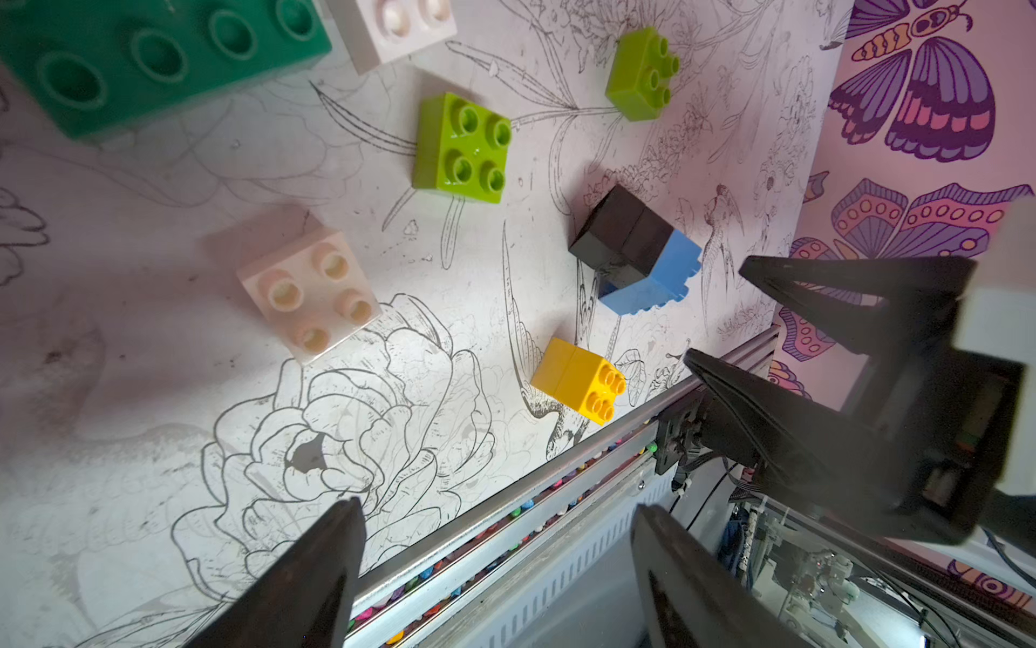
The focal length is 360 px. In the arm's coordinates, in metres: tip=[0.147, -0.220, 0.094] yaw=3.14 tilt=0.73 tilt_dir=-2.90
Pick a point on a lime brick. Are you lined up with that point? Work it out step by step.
Lime brick: at (462, 133)
Where the gripper would land if it went straight down: (370, 394)
Gap right in the picture ≈ 0.035 m
Gap up in the picture ≈ 0.097 m
Picture right, in the arm's axes = (cos(yaw), sin(yaw)) = (cos(3.14), sin(3.14)) = (-1.000, 0.002)
Picture up, in the arm's axes = (-sin(yaw), cos(yaw)) = (-0.002, -1.000)
Move = gap right × picture right + gap up × picture up = 0.035 × (-1.000, 0.002) + 0.097 × (-0.002, -1.000) = (-0.035, -0.097) m
New position = tip + move = (0.147, -0.220) + (-0.035, -0.097) = (0.112, -0.317) m
Distance to move = √((-0.035)² + (-0.097)²) = 0.103 m
Lined up (within 0.02 m)? 0.103 ≥ 0.02, so no
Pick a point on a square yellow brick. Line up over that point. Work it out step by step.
Square yellow brick: at (577, 376)
Where the gripper would land if it went straight down: (370, 394)
Gap right in the picture ≈ 0.105 m
Gap up in the picture ≈ -0.015 m (as if seen from straight overhead; perspective puts the point's pixel above the landing spot)
Picture right, in the arm's axes = (cos(yaw), sin(yaw)) = (cos(3.14), sin(3.14)) = (-1.000, 0.002)
Picture up, in the arm's axes = (-sin(yaw), cos(yaw)) = (-0.002, -1.000)
Move = gap right × picture right + gap up × picture up = 0.105 × (-1.000, 0.002) + (-0.015) × (-0.002, -1.000) = (-0.105, 0.015) m
New position = tip + move = (0.147, -0.220) + (-0.105, 0.015) = (0.042, -0.205) m
Distance to move = √((-0.105)² + 0.015²) = 0.106 m
Already lined up (within 0.02 m)? 0.106 ≥ 0.02, so no
